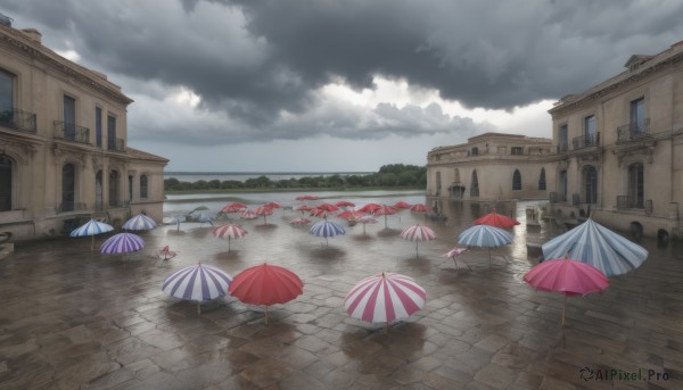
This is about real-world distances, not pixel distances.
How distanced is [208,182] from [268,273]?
76830 millimetres

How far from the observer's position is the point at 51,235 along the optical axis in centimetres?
1706

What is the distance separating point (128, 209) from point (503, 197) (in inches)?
1585

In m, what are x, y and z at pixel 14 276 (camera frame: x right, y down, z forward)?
(-10.04, 2.51, 10.61)

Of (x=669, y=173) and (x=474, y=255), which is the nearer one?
(x=474, y=255)

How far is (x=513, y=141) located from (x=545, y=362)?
44.6m

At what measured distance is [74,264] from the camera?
12.3 m

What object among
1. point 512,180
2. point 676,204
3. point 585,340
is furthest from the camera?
point 512,180

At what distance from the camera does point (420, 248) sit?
582 inches

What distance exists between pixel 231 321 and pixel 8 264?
10.5 metres

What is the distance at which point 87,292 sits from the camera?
9203 mm

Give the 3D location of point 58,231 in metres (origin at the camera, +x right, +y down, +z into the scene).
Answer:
(-14.27, 1.84, 17.45)

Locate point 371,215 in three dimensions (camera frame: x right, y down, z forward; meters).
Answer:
(1.97, 1.34, 22.61)

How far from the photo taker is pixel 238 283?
22.2 ft

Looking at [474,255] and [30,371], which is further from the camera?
[474,255]

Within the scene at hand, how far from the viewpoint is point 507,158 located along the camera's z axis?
43.1 meters

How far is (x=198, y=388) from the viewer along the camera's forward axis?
4.95m

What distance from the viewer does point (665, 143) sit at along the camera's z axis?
16.7 m

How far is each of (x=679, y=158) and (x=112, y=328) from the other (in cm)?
2280

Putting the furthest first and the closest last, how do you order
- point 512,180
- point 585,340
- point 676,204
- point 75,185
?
point 512,180 → point 75,185 → point 676,204 → point 585,340

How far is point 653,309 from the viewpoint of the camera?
25.1 ft

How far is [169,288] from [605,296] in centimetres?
1017
